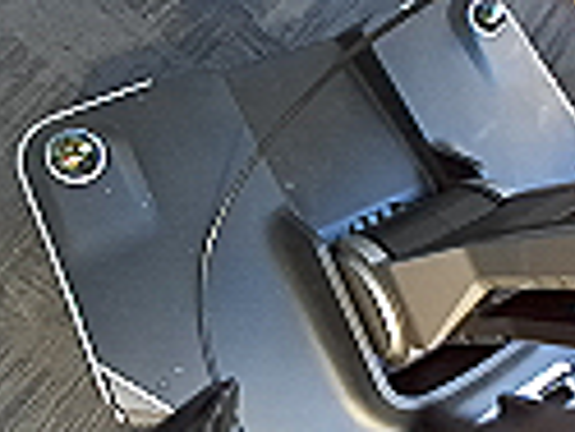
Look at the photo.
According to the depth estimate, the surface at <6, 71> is 66 centimetres from the camera.
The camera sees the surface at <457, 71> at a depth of 53 centimetres.
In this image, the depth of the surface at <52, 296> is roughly 63 centimetres.
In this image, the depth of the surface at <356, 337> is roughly 38 centimetres.
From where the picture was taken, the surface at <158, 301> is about 40 centimetres away.
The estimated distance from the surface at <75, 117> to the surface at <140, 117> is 6 centimetres.
